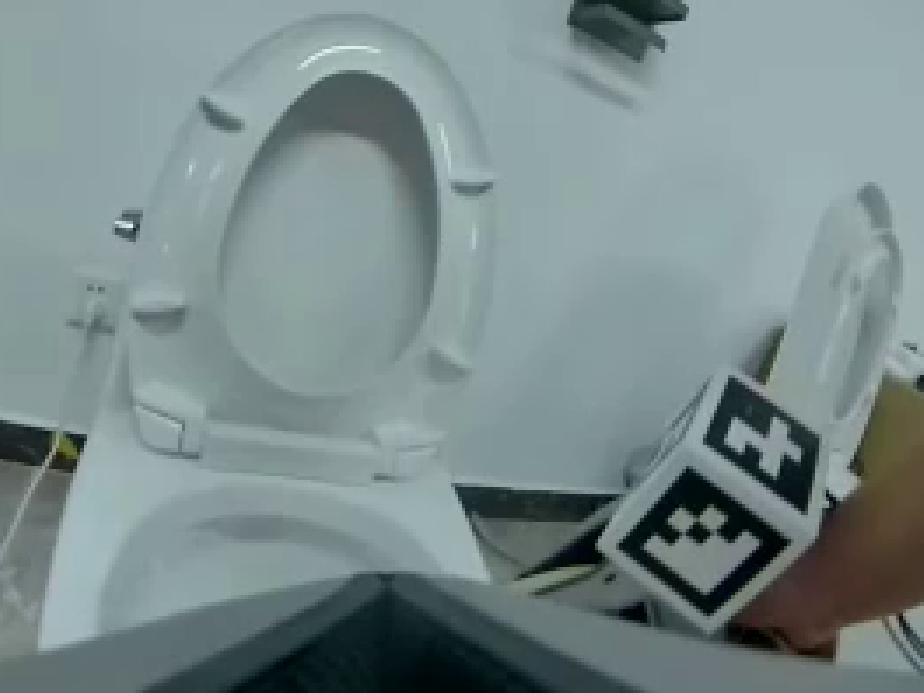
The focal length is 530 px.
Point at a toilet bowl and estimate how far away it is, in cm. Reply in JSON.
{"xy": [306, 309], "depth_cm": 55.0}
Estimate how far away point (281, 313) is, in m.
0.540
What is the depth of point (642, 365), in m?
1.126
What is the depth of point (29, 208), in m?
0.729
